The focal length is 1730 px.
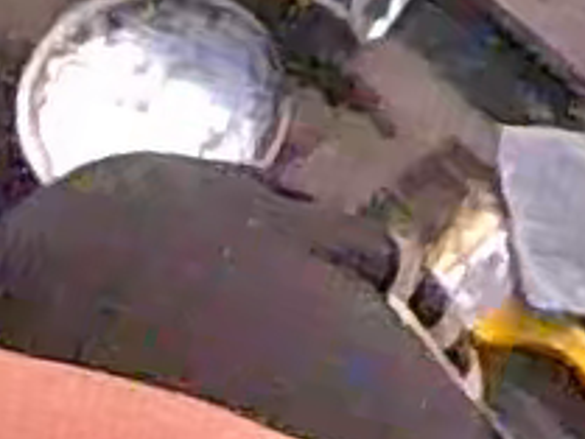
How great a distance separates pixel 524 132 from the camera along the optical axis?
3.235 feet

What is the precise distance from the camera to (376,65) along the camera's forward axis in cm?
100.3

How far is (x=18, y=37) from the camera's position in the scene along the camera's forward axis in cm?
106.9

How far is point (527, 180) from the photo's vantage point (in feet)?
3.191

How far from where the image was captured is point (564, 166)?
97.7 cm

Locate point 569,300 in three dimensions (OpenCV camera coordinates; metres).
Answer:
(0.151, 0.045, 0.940)

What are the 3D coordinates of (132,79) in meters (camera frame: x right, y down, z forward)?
(-0.092, -0.082, 1.022)

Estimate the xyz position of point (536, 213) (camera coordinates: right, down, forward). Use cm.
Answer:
(13.6, -0.3, 96.3)

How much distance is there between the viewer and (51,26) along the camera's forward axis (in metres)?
1.048

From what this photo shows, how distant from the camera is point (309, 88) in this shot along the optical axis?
1.009m

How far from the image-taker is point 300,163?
975 mm

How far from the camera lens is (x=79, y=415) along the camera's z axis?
44.1 cm
